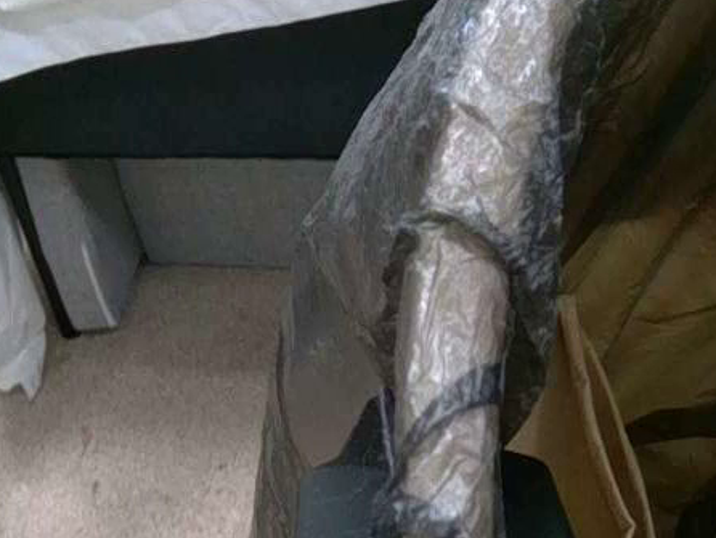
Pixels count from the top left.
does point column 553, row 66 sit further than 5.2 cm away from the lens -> yes
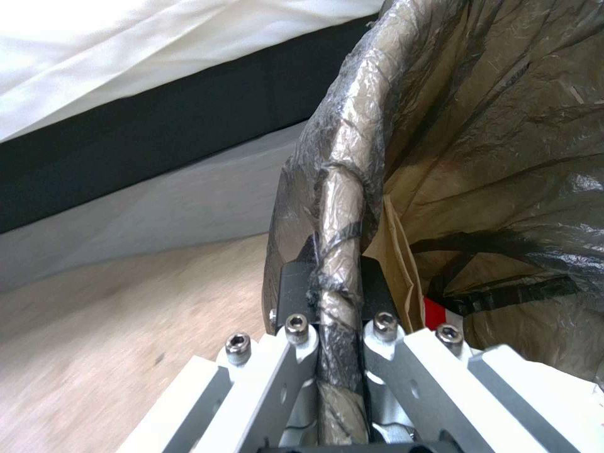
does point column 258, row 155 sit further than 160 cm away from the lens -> no
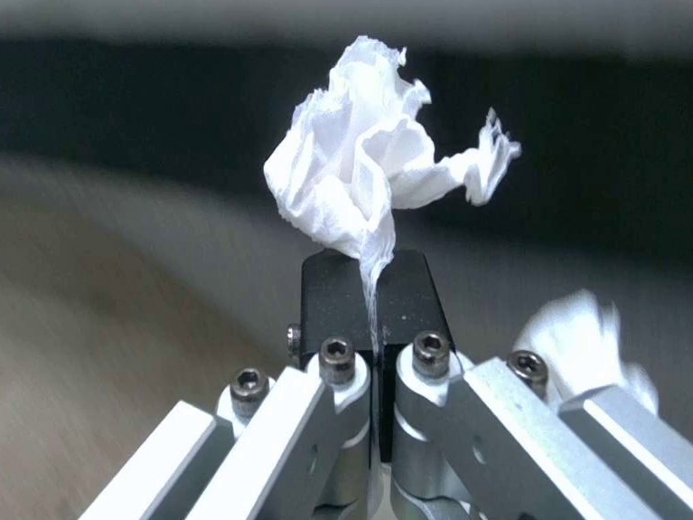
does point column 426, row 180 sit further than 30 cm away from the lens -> no
